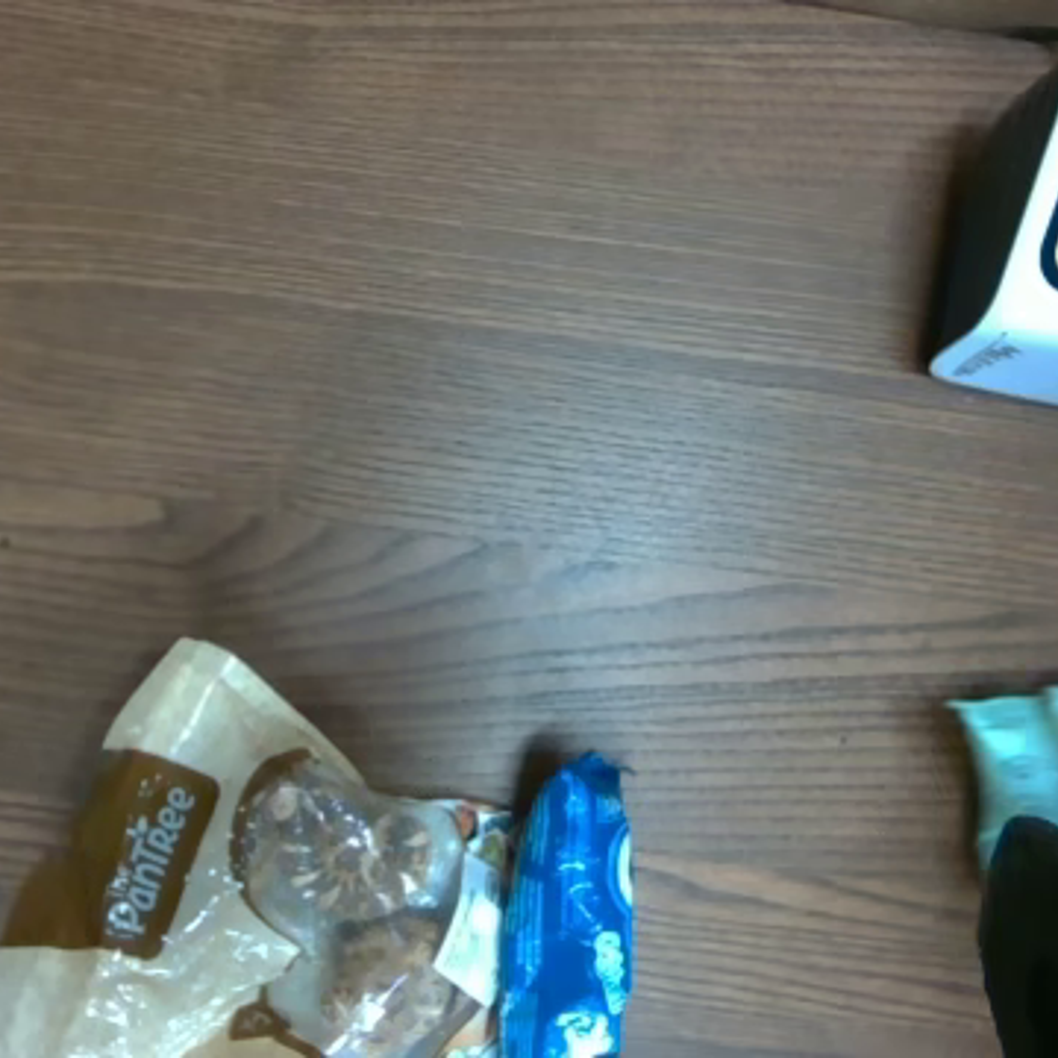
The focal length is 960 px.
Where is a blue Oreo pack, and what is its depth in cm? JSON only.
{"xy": [568, 906], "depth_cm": 34.9}
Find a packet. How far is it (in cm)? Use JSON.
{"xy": [257, 921], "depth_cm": 34.8}
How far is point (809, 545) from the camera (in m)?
0.406
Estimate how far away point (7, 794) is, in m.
0.384
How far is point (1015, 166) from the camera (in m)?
0.366
